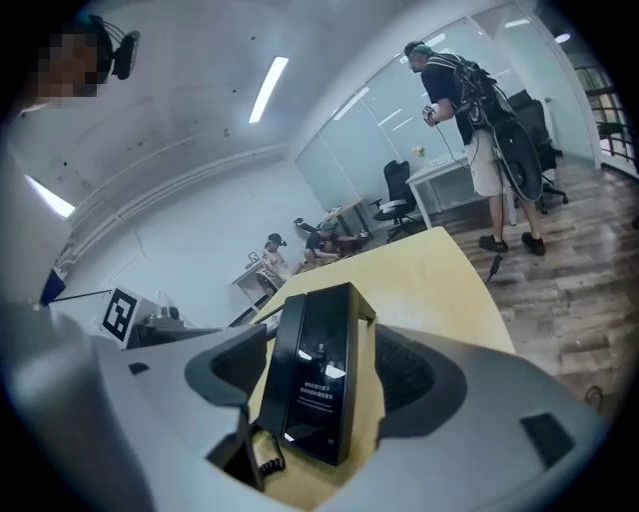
The spot at pixel 198,214 sits 2.46 m from the camera.
From the lens, the spot at pixel 404,229 is about 1.94 m away.
The straight-line distance between the spot at pixel 261,126 and the spot at pixel 210,171 is 1.42 m.
From the lens, the spot at pixel 261,126 is about 2.51 m away.
Measured from the camera, the spot at pixel 210,171 is 2.30 m away.
Of the spot at pixel 252,290 and the spot at pixel 439,250, the more distant from the viewpoint is the spot at pixel 252,290.
Judging by eye, the spot at pixel 241,136 is 2.46 m from the camera.
